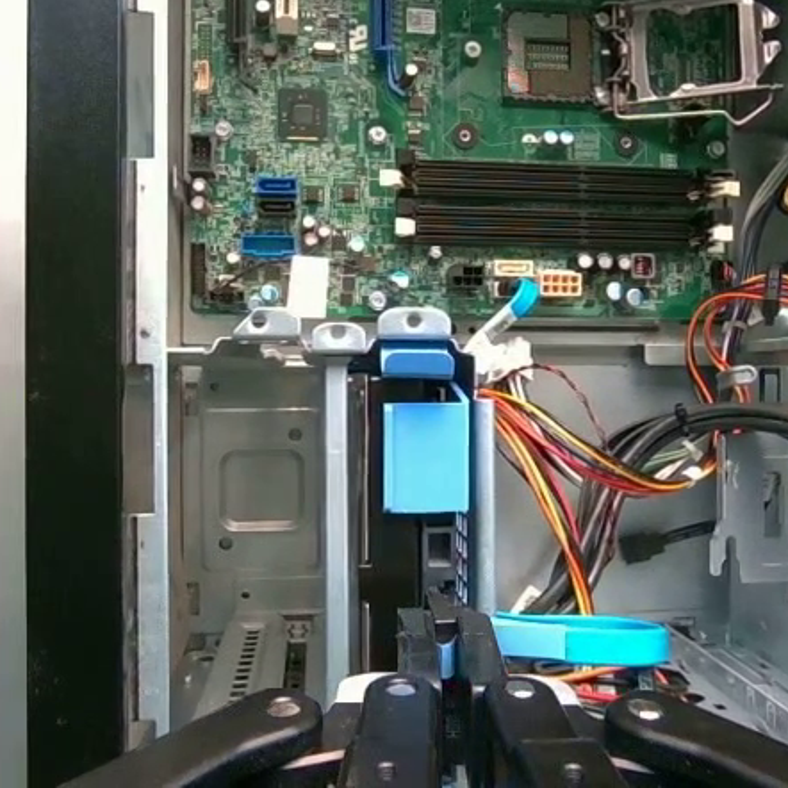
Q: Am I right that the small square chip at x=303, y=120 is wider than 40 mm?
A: No
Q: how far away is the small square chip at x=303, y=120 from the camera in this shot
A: 30.4 cm
